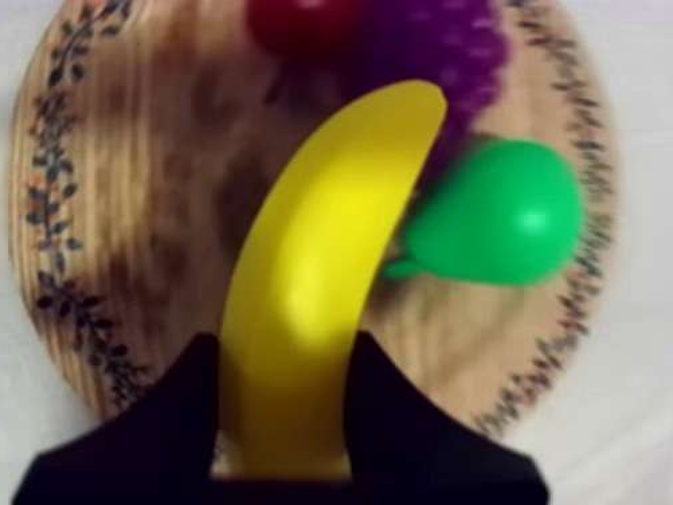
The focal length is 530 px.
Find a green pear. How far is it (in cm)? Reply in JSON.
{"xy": [500, 215], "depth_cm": 19.0}
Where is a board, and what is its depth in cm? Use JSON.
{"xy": [105, 202], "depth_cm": 20.6}
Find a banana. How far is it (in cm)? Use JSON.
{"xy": [327, 269], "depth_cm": 11.5}
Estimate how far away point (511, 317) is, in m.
0.246
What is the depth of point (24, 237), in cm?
19.6
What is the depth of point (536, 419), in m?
0.267
